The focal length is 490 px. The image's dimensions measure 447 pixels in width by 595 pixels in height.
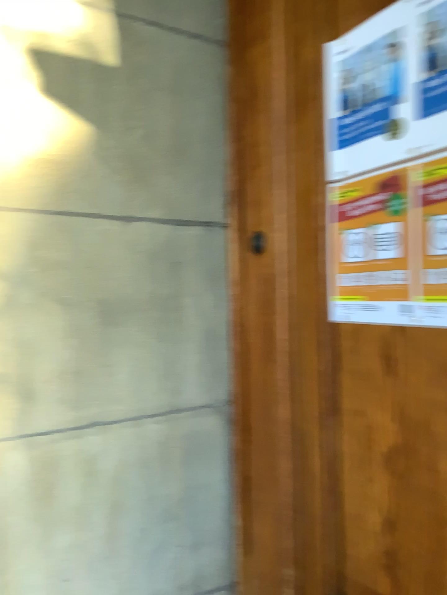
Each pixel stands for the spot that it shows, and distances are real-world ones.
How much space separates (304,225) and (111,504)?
0.83 metres

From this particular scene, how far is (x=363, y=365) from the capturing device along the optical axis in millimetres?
1013

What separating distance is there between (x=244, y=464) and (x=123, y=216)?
0.76 meters

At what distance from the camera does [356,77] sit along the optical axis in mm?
1021

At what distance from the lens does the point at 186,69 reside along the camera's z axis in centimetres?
133

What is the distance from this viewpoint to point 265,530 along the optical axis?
1336 mm

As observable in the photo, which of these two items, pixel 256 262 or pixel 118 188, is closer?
pixel 118 188

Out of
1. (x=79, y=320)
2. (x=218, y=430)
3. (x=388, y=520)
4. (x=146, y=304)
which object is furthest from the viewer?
(x=218, y=430)

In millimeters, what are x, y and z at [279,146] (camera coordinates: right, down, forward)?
(145, -370, 1262)

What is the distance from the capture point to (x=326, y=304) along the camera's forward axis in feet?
3.54

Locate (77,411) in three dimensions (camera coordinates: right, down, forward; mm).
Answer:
(-344, 285, 1166)

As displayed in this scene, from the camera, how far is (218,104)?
139cm

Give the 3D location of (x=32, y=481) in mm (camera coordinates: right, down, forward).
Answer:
(-428, 429, 1113)

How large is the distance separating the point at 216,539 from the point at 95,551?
34cm

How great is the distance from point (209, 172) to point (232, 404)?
66 cm

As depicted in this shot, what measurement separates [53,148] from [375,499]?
103cm

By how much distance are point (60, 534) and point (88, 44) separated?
116cm

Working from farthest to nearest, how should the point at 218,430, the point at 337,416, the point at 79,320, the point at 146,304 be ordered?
1. the point at 218,430
2. the point at 146,304
3. the point at 79,320
4. the point at 337,416

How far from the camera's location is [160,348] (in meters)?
1.28

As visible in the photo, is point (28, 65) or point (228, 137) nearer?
point (28, 65)

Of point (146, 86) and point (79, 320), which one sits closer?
point (79, 320)

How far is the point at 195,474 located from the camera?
134 centimetres

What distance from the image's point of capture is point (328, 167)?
1082 mm
